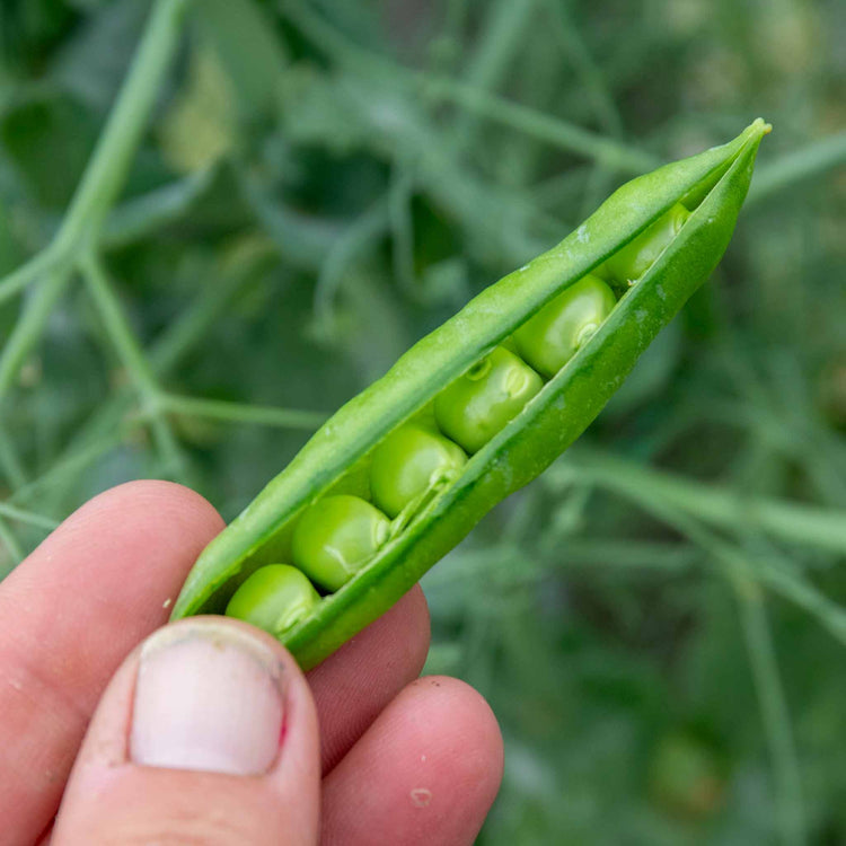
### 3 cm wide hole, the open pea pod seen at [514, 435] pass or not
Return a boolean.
True

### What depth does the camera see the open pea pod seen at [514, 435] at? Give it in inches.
5.7 in.

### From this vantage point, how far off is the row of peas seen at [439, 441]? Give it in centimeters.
15.1 cm.

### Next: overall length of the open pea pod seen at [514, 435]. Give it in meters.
0.079 m.

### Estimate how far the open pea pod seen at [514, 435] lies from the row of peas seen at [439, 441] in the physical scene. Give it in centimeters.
0.9 cm.

